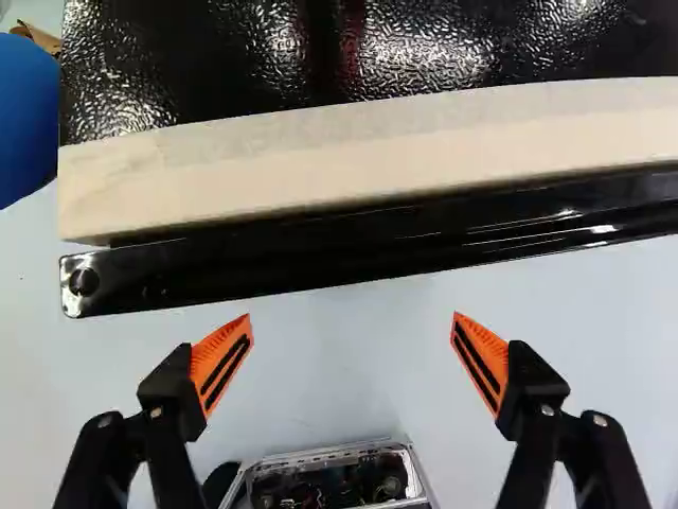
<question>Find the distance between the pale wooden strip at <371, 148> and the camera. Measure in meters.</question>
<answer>0.128 meters</answer>
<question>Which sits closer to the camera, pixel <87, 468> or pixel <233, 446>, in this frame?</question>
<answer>pixel <87, 468></answer>
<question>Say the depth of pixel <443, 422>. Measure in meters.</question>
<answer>0.883 meters</answer>
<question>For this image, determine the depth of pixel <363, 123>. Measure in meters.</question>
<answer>0.130 meters</answer>
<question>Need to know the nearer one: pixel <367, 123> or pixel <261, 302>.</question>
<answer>pixel <367, 123></answer>
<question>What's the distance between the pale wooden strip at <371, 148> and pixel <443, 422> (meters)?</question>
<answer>1.022 meters</answer>
